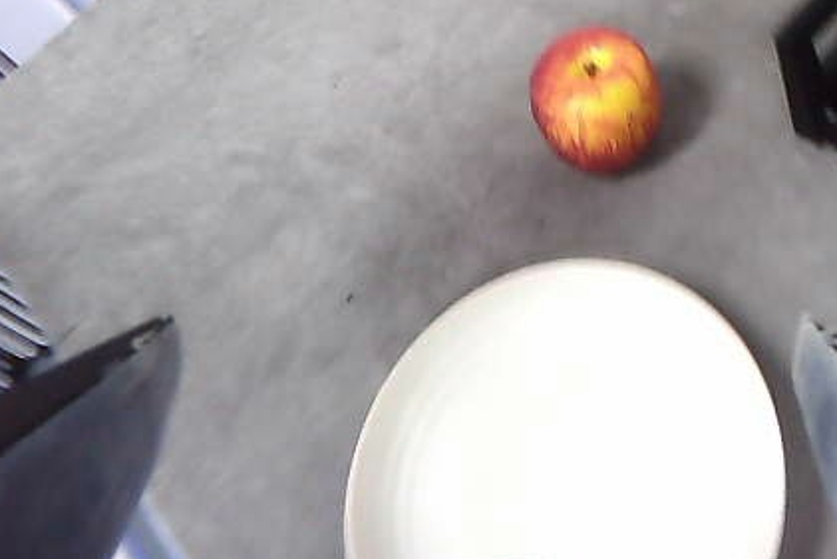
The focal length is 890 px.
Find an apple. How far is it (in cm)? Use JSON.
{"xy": [593, 86], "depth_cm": 46.4}
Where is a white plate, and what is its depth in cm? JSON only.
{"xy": [575, 430], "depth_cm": 42.8}
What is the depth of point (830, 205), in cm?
44.5
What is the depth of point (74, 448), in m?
0.10
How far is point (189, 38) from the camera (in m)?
0.74
